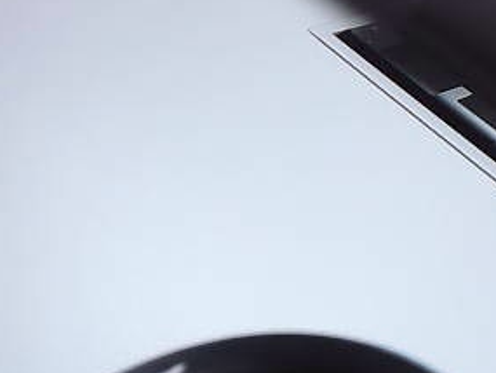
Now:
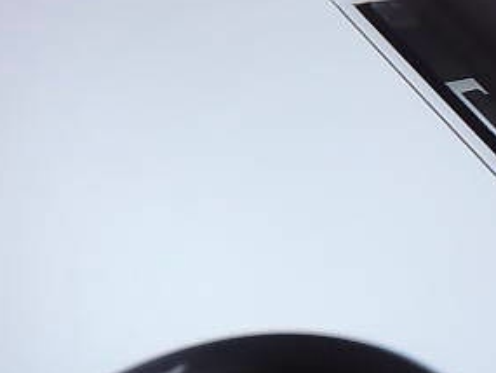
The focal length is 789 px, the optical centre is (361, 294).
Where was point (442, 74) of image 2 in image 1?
[430, 86]
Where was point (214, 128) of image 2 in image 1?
[210, 173]
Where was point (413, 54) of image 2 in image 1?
[398, 72]
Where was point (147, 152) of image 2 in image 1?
[147, 207]
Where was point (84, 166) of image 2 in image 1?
[88, 229]
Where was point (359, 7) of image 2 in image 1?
[339, 36]
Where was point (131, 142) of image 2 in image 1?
[131, 199]
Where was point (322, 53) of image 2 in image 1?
[308, 85]
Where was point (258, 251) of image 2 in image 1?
[264, 287]
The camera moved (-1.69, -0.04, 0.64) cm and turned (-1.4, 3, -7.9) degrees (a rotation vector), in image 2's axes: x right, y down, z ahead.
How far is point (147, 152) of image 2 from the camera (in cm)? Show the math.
Match in image 1: (147, 207)
Lens distortion: small
Without the rotation = (147, 207) rotated by (1.4, -3, 7.9) degrees = (117, 154)
Disparity in x = 117 - 147 = -30 px
Pixels from centre = 117 - 361 = -244 px
Depth = (focal length * move right - pixels from centre * move ahead) / disparity = (789 * (-1.69) - (-244) * 0.64) / (-30) = (-1333.41 - (-156.16)) / (-30) = -1177.25 / (-30) = 39.2 cm
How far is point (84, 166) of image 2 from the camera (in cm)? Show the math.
Match in image 1: (88, 229)
Lens distortion: small
Without the rotation = (88, 229) rotated by (1.4, -3, 7.9) degrees = (53, 167)
Disparity in x = 53 - 84 = -31 px
Pixels from centre = 53 - 361 = -308 px
Depth = (focal length * move right - pixels from centre * move ahead) / disparity = (789 * (-1.69) - (-308) * 0.64) / (-31) = (-1333.41 - (-197.12)) / (-31) = -1136.29 / (-31) = 36.7 cm
